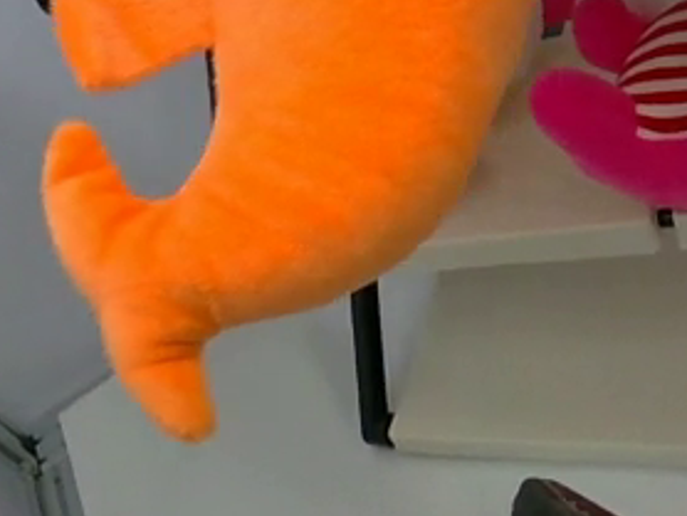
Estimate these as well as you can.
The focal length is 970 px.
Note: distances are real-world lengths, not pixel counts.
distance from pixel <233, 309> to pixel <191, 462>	67.0 centimeters
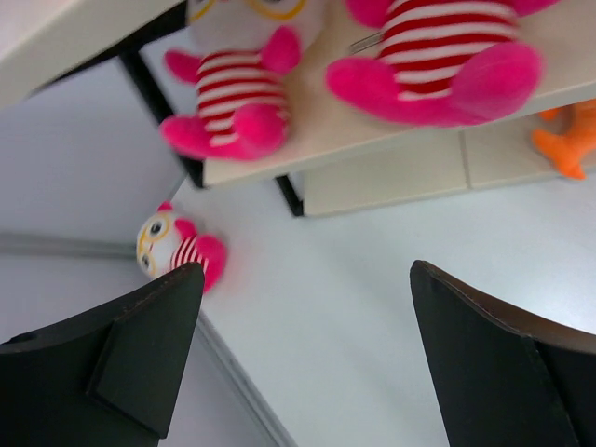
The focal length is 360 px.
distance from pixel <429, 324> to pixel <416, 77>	15.4 centimeters
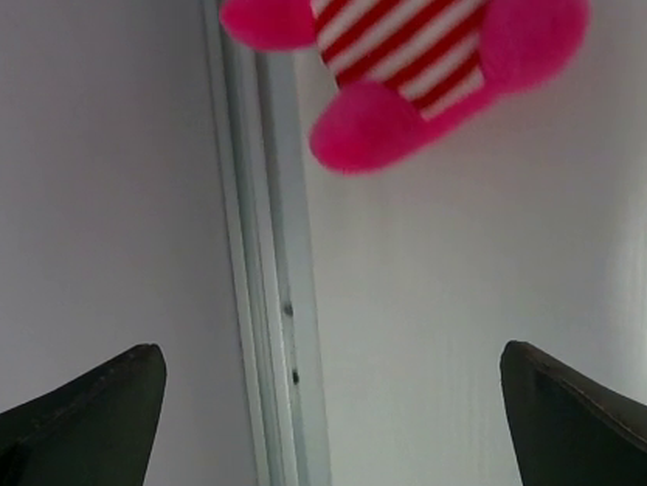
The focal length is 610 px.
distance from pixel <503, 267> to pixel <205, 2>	22.9 centimeters
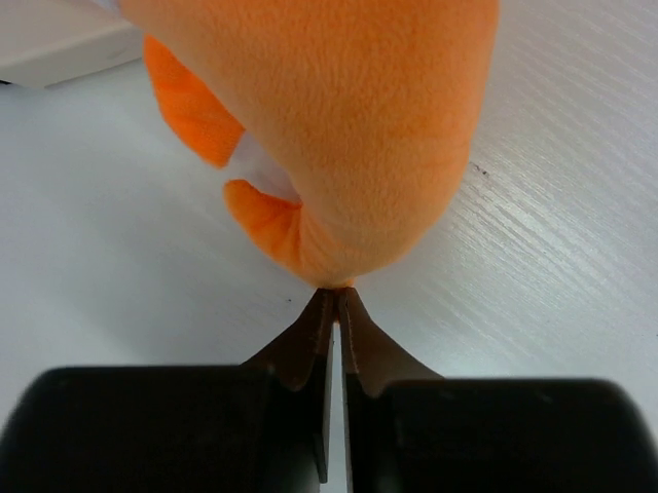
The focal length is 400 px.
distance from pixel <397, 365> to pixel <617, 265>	9.8 centimeters
